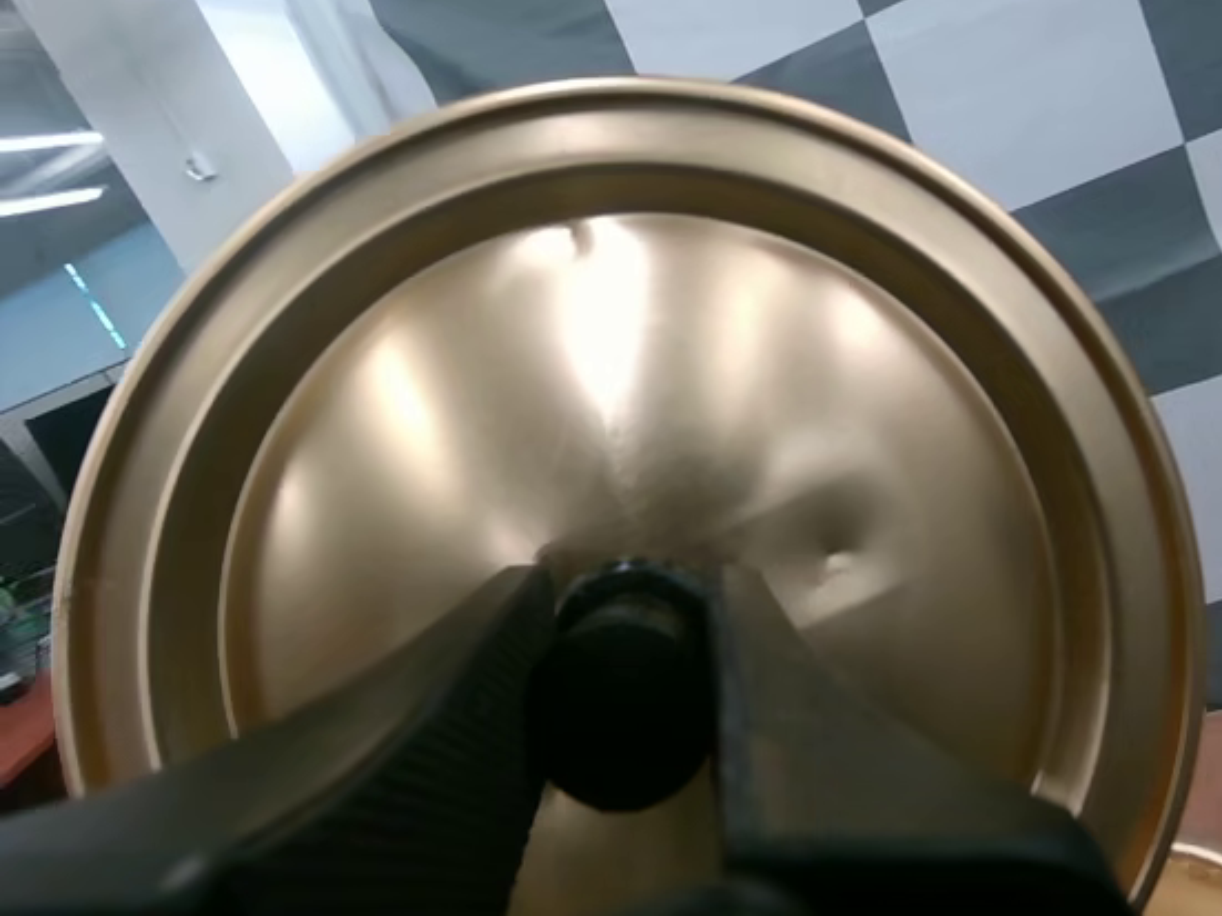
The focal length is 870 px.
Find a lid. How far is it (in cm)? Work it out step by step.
Position in the image: (573, 327)
Edges: (110, 407), (1187, 518)
Size in the image = sqrt((1187 - 110)^2 + (518 - 407)^2) = 1083 px
Physical size: about 17.9 cm
Depth = focal length * physical size / size in the image = 870 * 17.9 / 1083 = 14.4 cm
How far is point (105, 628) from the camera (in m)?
0.142
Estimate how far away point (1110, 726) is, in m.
0.141
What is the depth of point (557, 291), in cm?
15.0
